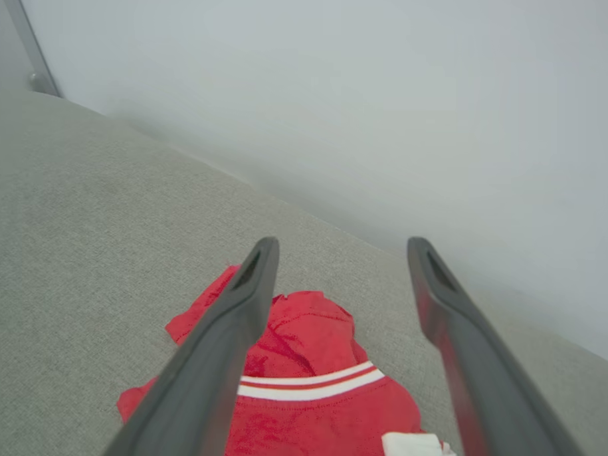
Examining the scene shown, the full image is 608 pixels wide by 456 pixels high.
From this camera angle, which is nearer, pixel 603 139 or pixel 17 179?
pixel 603 139

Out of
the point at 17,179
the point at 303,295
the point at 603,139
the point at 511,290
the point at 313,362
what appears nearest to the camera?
the point at 313,362

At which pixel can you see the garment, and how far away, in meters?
[307,398], 0.235 meters

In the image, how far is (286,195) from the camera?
2.209 ft

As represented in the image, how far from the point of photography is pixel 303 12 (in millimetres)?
447

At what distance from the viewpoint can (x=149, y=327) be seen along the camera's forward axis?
29.1 cm

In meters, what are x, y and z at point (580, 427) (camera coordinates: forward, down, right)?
(0.256, 0.182, 0.249)

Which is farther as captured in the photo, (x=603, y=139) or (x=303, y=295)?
(x=603, y=139)

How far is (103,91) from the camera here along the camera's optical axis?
0.815 meters

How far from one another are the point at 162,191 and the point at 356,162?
29.5 centimetres

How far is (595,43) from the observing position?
29.6 centimetres

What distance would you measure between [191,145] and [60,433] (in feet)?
2.030

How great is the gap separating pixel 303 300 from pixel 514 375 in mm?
232

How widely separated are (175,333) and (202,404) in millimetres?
240

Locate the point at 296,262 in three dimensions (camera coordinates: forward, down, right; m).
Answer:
(0.363, 0.038, -0.008)

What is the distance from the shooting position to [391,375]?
0.905 ft

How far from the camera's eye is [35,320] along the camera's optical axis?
0.288 meters

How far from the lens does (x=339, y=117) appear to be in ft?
1.668
